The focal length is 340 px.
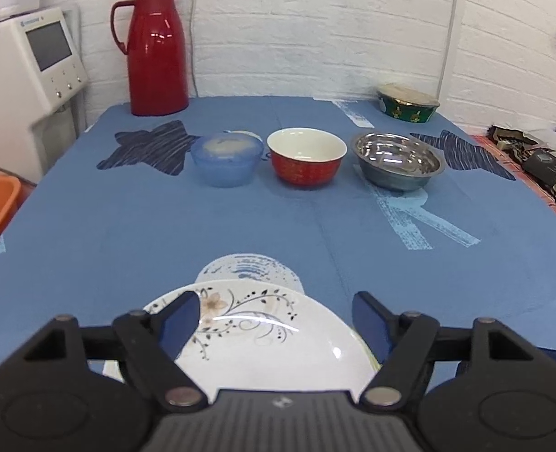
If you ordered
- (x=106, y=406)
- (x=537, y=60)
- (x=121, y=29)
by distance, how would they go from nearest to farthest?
(x=106, y=406) → (x=121, y=29) → (x=537, y=60)

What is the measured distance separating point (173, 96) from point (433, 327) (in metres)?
0.720

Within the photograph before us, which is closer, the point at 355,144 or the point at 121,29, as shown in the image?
the point at 355,144

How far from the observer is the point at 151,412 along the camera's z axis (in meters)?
0.056

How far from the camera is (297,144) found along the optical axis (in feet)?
1.620

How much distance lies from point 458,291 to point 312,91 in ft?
2.152

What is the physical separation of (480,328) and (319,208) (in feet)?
1.143

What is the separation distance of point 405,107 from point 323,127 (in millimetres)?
224

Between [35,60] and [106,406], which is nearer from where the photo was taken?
[106,406]

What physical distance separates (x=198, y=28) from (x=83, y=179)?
0.466m

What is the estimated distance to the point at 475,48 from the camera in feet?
2.504

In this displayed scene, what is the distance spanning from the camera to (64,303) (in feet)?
0.916

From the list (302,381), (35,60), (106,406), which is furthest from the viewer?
(35,60)

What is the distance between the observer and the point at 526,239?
0.397 metres

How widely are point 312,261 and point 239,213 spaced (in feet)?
0.376

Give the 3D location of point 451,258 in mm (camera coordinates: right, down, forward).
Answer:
(204, 39, 364)

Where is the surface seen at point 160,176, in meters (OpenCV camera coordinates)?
(-0.171, -0.072, 0.474)

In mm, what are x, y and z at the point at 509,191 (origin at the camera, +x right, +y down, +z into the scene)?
(410, -57, 501)

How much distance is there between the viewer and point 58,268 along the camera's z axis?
0.314 meters

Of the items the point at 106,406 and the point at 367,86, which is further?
the point at 367,86

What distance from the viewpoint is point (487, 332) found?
8.1 cm

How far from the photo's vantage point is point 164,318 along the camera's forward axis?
0.108m

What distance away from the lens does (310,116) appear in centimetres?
70.6
